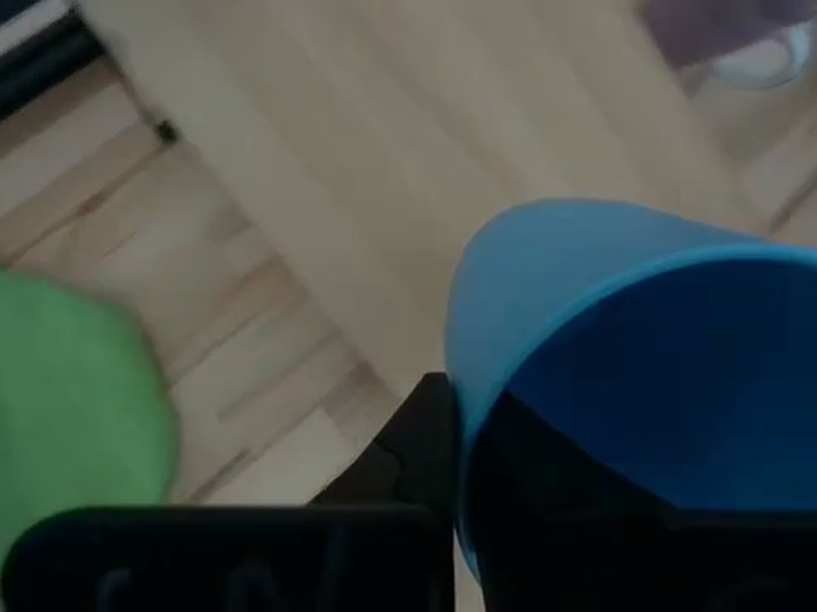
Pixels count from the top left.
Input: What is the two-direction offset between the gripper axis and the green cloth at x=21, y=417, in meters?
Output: The gripper should go 0.23 m left and 0.11 m down.
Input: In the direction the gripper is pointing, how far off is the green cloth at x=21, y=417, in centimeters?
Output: 18 cm or so.
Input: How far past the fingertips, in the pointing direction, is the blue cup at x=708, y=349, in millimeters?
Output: The blue cup at x=708, y=349 is 30 mm ahead.
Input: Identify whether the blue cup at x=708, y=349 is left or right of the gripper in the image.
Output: Right, that's it.
